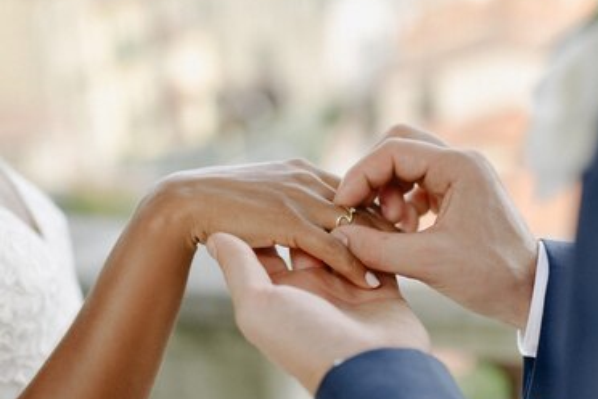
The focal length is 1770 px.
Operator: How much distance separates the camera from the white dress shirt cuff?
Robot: approximately 111.6 cm
